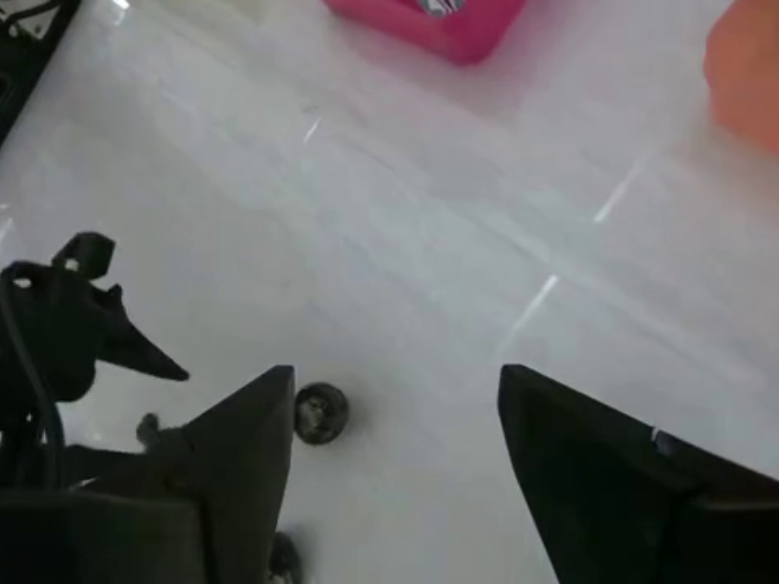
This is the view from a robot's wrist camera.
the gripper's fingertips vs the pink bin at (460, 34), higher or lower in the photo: lower
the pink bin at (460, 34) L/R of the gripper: right
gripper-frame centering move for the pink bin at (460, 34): 6.3 cm to the right, then 9.5 cm up
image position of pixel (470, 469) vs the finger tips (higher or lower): lower
